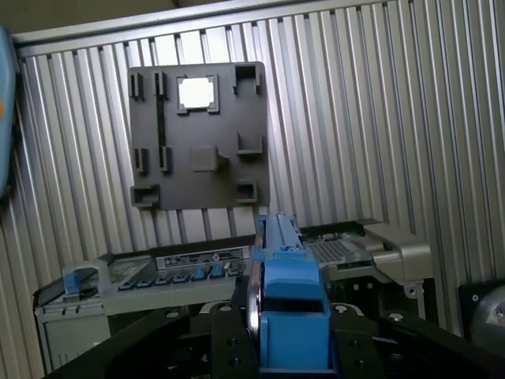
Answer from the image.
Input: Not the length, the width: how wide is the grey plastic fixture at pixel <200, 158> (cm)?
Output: 20.3 cm
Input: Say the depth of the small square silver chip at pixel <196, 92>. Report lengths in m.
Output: 0.454 m
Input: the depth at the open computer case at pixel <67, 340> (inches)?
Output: 12.8 in
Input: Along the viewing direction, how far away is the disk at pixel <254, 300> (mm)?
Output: 117 mm
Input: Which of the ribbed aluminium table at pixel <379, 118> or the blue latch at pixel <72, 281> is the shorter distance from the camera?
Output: the blue latch
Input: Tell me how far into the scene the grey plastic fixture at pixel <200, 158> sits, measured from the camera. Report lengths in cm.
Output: 33.6 cm
